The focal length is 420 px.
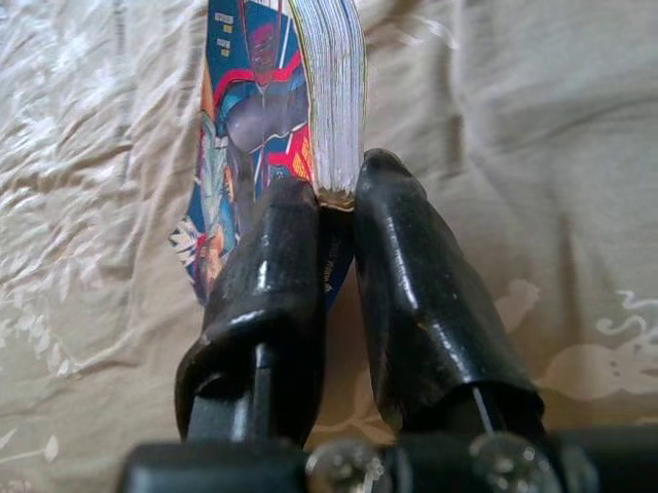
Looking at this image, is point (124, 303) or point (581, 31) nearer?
point (581, 31)

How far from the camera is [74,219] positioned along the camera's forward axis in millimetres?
406

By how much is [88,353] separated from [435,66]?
0.343 metres

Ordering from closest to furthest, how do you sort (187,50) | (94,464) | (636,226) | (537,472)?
(537,472), (636,226), (94,464), (187,50)

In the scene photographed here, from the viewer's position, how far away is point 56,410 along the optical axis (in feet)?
1.151

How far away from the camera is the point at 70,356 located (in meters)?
0.357

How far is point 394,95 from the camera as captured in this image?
239 mm

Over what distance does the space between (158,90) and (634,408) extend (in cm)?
40.7

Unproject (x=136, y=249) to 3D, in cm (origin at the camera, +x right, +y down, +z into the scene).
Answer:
(-15.8, 0.3, 34.3)

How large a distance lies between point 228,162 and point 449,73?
130mm

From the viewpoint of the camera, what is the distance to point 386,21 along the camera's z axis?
254mm

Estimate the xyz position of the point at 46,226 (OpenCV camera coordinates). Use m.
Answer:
(-0.294, -0.020, 0.433)

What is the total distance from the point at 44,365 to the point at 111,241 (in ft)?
0.431

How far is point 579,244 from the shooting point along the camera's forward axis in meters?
0.171

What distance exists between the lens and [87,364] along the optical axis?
34.2 cm

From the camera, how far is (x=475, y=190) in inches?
7.89

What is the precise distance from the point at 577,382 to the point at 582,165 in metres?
0.092

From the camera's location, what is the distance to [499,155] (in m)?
0.198

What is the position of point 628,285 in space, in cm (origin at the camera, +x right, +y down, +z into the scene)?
(12.0, 1.5, 16.0)

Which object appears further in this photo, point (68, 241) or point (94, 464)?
point (68, 241)

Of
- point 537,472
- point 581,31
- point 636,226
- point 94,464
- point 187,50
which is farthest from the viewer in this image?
point 187,50

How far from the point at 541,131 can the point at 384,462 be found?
183 mm

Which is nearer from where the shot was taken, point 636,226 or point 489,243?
point 636,226
